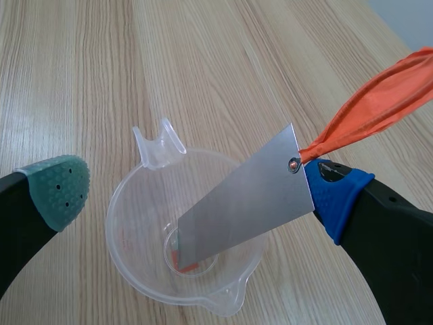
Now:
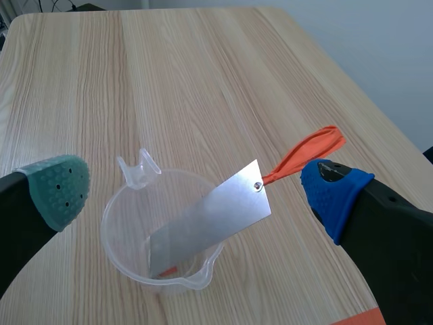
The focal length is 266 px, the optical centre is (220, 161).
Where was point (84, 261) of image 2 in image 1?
[91, 253]
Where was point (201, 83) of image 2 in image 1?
[221, 40]
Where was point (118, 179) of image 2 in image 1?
[126, 155]
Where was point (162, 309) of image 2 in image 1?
[183, 312]
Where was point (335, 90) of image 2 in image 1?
[379, 49]
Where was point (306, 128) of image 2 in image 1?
[345, 95]
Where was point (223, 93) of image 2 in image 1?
[247, 52]
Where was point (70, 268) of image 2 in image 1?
[75, 261]
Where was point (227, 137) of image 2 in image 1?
[253, 105]
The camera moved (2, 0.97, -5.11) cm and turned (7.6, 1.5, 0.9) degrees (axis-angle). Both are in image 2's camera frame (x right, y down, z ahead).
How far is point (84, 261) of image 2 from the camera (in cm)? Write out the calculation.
In image 1: (91, 253)
Lens distortion: small
Corrected for the turn = (91, 253) rotated by (-7.6, -1.5, -0.9) degrees = (76, 299)
Shift in y = 299 - 261 = 38 px
Pixels from centre = 299 - 161 = 138 px
Depth = (focal length · move down - pixels from centre · move ahead) / shift = (266 · 0.97 - 138 · (-5.11)) / 38 = (258.02 - (-705.18)) / 38 = 963.2 / 38 = 25.3 cm
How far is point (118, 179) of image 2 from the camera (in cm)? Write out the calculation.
In image 1: (126, 155)
Lens distortion: small
Corrected for the turn = (126, 155) rotated by (-7.6, -1.5, -0.9) degrees = (118, 192)
Shift in y = 192 - 179 = 13 px
Pixels from centre = 192 - 161 = 31 px
Depth = (focal length · move down - pixels from centre · move ahead) / shift = (266 · 0.97 - 31 · (-5.11)) / 13 = (258.02 - (-158.41)) / 13 = 416.43 / 13 = 32.0 cm
